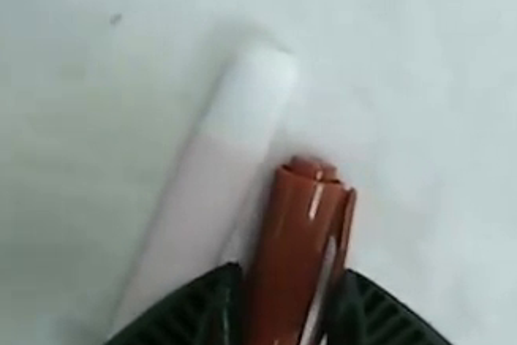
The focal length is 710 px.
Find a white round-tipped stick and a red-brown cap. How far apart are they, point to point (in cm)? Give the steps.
White round-tipped stick: pixel (233, 125), depth ~ 12.2 cm
Red-brown cap: pixel (299, 228), depth ~ 12.5 cm
Difference across the image ~ 2.1 cm
Depth difference = 12.5 - 12.2 = 0.3 cm
Distance = sqrt(difference across the image**2 + depth difference**2) = sqrt(2.1**2 + 0.3**2) = 2.1 cm
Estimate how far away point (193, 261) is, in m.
0.132
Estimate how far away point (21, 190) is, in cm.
13.1
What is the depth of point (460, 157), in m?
0.119
